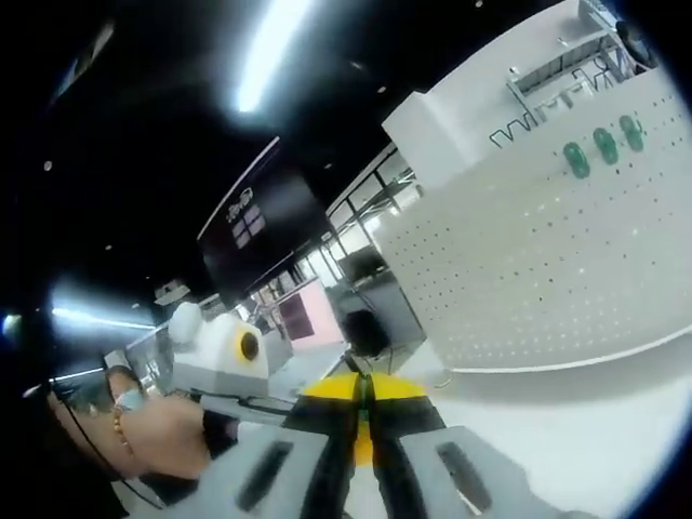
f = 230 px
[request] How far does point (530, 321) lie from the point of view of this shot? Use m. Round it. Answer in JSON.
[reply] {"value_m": 0.3}
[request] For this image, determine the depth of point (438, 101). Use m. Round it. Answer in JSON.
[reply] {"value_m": 2.2}
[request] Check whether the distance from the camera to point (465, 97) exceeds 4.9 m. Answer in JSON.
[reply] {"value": false}
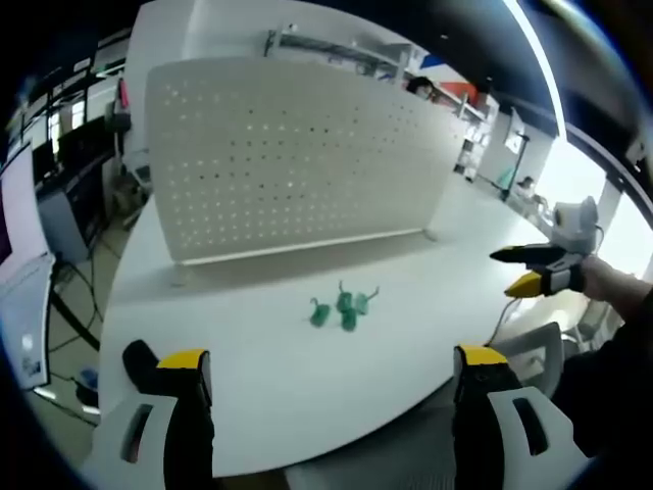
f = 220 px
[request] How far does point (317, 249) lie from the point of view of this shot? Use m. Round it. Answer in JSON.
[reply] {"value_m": 0.5}
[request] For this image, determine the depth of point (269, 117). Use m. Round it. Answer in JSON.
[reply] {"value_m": 0.3}
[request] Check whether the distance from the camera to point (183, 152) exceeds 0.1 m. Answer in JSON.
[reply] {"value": true}
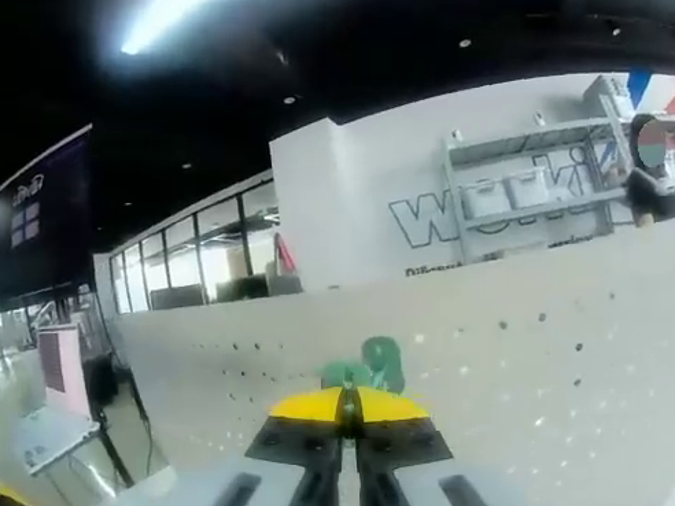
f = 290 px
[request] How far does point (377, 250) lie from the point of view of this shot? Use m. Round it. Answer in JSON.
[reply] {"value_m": 2.7}
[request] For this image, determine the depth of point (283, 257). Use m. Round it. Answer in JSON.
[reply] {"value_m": 2.8}
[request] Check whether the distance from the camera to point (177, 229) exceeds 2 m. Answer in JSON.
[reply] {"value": true}
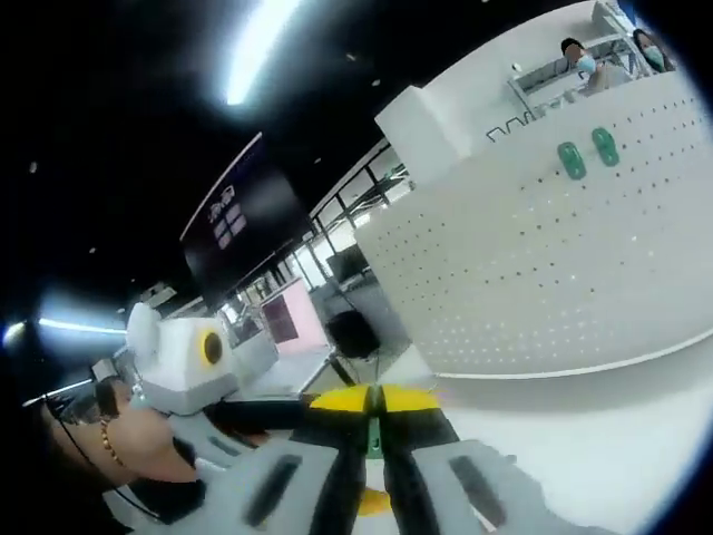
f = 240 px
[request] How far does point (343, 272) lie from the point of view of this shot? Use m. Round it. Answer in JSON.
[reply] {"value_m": 3.1}
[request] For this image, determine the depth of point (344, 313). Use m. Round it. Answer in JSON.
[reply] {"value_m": 2.7}
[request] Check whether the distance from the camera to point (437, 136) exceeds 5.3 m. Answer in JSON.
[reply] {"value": false}
